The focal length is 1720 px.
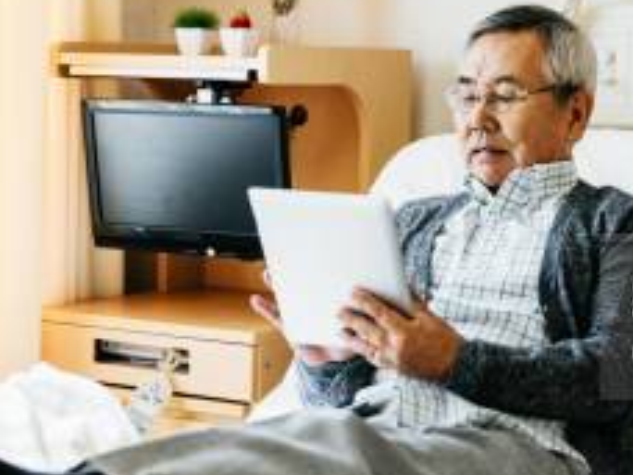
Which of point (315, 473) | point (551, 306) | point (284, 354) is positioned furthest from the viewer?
point (284, 354)

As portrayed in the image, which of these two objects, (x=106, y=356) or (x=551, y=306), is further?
(x=106, y=356)

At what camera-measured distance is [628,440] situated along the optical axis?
7.17 feet

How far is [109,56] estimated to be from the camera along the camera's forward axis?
3.07 metres

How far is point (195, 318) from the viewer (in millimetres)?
3036

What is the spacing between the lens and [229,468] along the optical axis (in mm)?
1803

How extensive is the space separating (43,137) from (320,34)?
56 centimetres

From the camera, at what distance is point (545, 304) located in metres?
2.23

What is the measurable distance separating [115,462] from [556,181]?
0.82m

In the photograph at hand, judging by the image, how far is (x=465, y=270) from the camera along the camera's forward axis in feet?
7.60

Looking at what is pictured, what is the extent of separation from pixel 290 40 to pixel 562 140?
953 mm

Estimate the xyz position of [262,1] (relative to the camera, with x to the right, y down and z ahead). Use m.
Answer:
(-0.11, -0.47, 3.39)

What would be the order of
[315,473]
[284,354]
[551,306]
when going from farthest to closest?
[284,354] → [551,306] → [315,473]

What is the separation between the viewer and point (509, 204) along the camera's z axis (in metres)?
2.30

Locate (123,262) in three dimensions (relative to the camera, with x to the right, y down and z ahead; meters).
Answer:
(-0.37, 0.05, 3.39)

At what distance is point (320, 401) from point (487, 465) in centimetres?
37

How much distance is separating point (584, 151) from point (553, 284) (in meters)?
0.50

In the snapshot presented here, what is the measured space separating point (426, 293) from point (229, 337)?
594 mm

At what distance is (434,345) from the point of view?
204cm

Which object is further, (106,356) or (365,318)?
(106,356)

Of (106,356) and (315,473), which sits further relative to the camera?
(106,356)

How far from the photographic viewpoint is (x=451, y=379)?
206 cm

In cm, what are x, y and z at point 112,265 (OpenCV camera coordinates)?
(-38, 5, 330)
